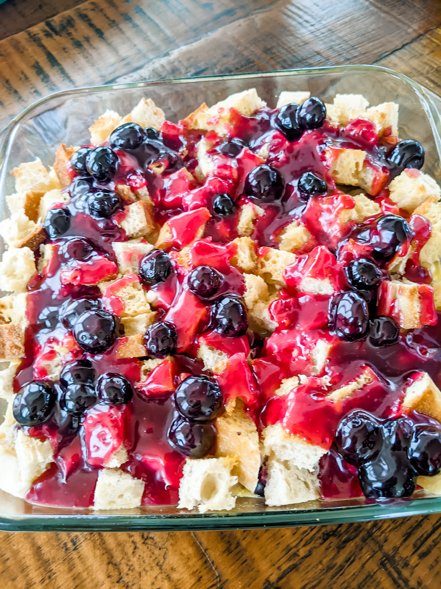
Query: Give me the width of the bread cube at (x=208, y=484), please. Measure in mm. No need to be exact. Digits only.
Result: 24
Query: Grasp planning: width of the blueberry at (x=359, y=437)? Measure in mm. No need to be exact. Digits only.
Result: 18
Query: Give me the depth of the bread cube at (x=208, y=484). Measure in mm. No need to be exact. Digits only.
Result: 263
